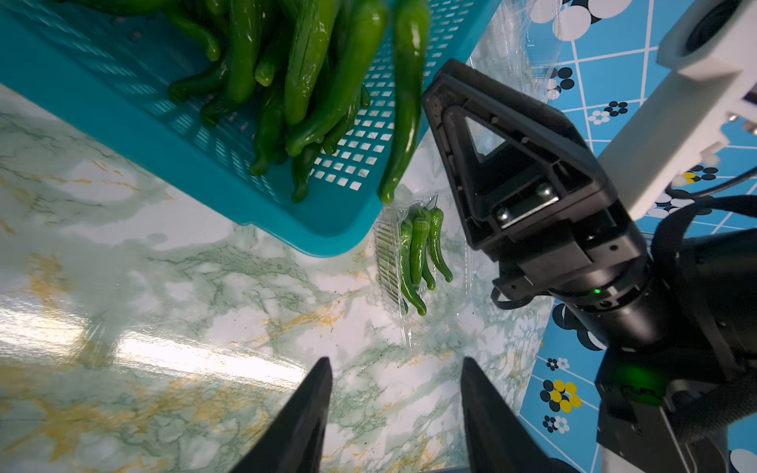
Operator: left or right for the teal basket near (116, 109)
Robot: left
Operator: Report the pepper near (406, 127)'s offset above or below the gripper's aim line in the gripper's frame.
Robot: up: 0.067 m
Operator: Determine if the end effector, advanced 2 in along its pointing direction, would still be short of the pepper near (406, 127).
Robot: yes
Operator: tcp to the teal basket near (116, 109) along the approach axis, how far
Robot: 0.041 m
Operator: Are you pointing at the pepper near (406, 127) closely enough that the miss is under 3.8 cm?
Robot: no
